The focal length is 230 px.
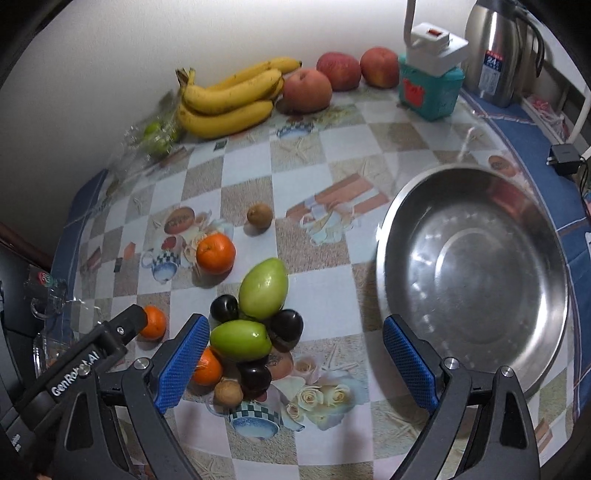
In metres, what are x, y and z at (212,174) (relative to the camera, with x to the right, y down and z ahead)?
(-0.110, -0.107, 0.278)

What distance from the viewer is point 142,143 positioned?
0.299 m

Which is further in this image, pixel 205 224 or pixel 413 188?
pixel 205 224

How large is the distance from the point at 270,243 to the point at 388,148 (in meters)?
0.177

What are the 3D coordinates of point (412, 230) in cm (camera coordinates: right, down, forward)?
(10.8, -2.2, 18.6)

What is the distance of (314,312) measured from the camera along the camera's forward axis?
0.621 ft

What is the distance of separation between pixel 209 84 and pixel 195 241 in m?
0.311

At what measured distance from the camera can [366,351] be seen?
16.7 centimetres

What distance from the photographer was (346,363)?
16.7cm

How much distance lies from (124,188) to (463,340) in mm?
555

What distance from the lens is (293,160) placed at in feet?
0.838

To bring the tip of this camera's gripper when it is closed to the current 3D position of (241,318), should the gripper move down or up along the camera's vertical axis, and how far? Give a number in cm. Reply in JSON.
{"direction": "down", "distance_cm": 2.1}

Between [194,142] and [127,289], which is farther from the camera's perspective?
[194,142]

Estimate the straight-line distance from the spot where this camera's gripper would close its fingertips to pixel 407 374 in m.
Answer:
0.071

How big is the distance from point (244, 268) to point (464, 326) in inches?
8.54

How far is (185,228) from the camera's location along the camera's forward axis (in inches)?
10.23

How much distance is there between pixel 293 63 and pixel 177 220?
0.298 metres

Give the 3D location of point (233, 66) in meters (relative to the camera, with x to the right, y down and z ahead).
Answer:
(-0.109, -0.335, 0.291)

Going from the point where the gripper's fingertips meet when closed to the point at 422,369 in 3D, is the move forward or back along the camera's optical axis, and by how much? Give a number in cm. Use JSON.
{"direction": "back", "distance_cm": 6.2}

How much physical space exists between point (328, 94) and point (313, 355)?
323 mm

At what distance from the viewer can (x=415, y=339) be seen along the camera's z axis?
8.3cm

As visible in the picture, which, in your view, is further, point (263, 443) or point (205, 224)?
point (205, 224)

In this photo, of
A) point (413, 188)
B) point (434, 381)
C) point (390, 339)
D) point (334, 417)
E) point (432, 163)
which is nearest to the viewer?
point (434, 381)

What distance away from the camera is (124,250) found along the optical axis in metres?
0.279

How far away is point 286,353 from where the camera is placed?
0.596 ft

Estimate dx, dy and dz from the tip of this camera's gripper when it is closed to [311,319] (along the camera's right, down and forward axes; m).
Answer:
(0.014, 0.019, 0.059)

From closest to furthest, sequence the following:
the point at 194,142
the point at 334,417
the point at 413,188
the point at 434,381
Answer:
the point at 434,381 < the point at 334,417 < the point at 413,188 < the point at 194,142
